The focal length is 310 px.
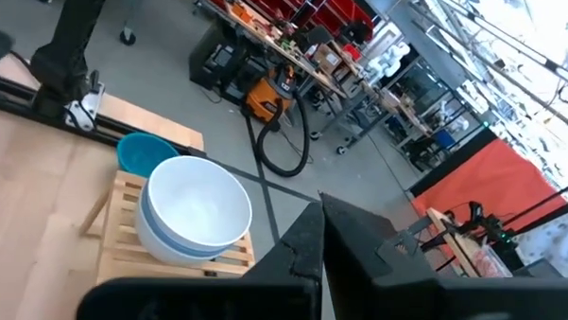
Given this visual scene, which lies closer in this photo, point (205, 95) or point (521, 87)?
point (205, 95)

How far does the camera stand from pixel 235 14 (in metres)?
2.782

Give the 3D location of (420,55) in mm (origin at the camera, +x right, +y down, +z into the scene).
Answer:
(2308, -1771, 5125)

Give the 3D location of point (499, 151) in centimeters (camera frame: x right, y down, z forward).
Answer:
(312.9, -13.1, 434.5)

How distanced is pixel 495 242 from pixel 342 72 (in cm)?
237.3

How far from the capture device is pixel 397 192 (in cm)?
494.3

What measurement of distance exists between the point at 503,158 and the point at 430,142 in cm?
131.3

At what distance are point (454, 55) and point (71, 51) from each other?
5.670 metres

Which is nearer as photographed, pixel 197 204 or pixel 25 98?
pixel 197 204

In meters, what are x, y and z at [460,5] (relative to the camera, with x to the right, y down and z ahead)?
(2.415, -2.112, 4.107)

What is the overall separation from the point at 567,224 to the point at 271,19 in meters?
4.129

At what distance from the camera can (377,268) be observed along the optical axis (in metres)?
0.061

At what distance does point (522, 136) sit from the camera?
4.288 meters

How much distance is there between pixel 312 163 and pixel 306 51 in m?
1.290

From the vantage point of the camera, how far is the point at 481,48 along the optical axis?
188.68 inches

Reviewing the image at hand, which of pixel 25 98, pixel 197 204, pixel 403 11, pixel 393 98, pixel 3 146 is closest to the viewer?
pixel 197 204

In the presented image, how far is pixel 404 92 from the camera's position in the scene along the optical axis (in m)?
5.356

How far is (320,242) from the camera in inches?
2.87

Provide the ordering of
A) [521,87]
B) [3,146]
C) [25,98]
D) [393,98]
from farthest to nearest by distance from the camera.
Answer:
[521,87] > [393,98] > [25,98] > [3,146]

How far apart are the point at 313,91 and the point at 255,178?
7.582 ft

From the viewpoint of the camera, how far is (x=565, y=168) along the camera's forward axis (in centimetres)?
382.6

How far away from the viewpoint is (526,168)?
157.62 inches
